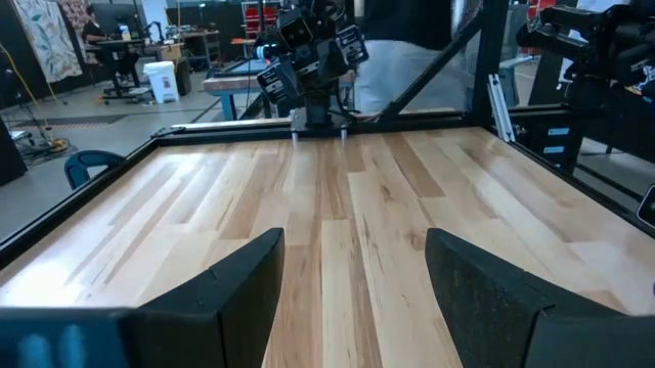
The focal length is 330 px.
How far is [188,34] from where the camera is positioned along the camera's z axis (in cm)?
479.9

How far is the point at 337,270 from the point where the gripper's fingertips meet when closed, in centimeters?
24.4

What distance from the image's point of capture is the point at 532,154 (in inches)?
22.56

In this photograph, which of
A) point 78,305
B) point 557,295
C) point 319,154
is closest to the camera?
point 557,295

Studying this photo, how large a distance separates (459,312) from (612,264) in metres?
0.349

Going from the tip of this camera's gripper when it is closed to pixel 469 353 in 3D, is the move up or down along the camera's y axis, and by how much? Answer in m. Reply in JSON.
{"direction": "down", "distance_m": 0.022}

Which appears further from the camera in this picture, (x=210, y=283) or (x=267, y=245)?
(x=267, y=245)

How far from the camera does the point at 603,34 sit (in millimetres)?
668

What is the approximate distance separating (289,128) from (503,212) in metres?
0.486

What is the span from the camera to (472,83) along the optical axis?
0.740 m

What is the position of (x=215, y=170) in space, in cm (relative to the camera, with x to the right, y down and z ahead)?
(-20.8, -3.0, 60.3)

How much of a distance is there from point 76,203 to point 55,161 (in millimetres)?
3644

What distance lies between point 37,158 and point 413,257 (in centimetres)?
432.1

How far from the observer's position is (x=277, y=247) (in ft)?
0.303

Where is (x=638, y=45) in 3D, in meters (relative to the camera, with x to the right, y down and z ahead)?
(0.541, -0.247, 0.576)

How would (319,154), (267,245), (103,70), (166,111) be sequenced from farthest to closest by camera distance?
(103,70), (166,111), (319,154), (267,245)

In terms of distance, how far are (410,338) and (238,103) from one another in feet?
6.191

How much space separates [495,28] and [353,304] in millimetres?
641

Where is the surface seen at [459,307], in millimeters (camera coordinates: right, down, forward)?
(33, 31, 85)

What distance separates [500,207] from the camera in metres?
0.435

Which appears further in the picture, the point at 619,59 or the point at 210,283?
the point at 619,59

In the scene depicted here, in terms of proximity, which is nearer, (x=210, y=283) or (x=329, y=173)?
(x=210, y=283)

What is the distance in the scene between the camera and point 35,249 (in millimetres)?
405

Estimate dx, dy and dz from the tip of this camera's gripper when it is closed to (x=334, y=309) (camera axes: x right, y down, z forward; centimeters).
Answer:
(-0.6, 9.1, 18.8)

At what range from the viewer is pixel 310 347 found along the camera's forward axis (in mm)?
264

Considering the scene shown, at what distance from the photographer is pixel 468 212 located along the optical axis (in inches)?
16.90

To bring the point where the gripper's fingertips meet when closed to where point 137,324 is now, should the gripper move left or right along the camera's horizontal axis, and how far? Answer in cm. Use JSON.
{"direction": "left", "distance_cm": 3.1}
